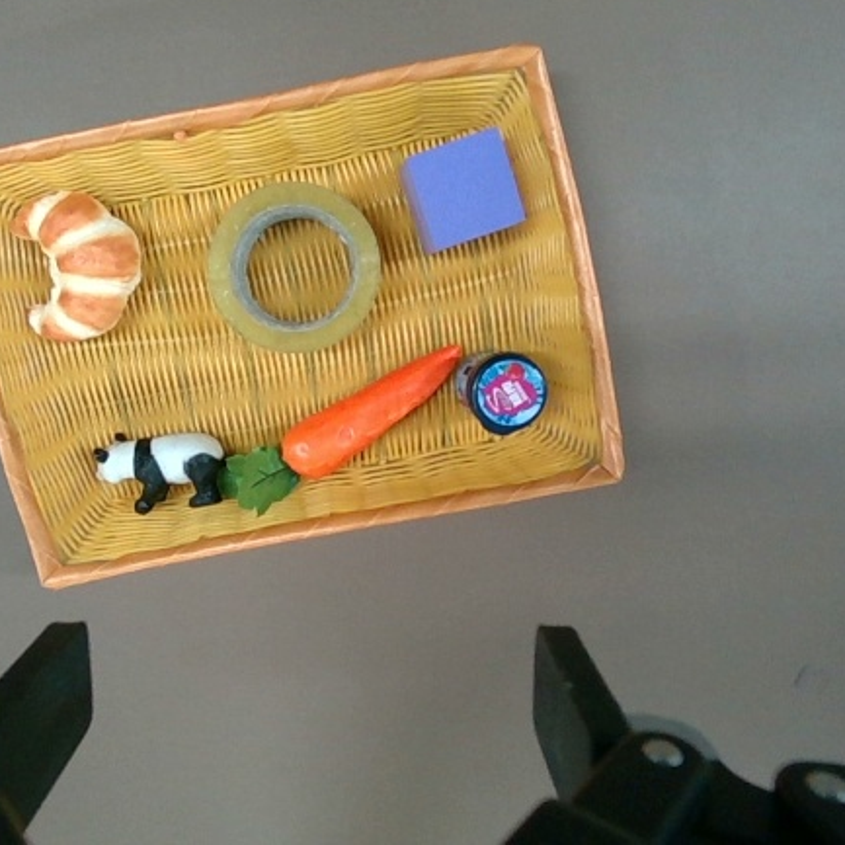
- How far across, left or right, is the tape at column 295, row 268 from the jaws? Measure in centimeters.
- Just about 3.6 cm left.
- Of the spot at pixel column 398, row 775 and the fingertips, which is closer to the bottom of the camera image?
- The spot at pixel column 398, row 775 is nearer the bottom of the camera image than the fingertips.
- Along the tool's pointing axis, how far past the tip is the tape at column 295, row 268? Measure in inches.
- It's 15.2 in.
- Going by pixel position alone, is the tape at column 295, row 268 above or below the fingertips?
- In the photo, the tape at column 295, row 268 is above the fingertips.
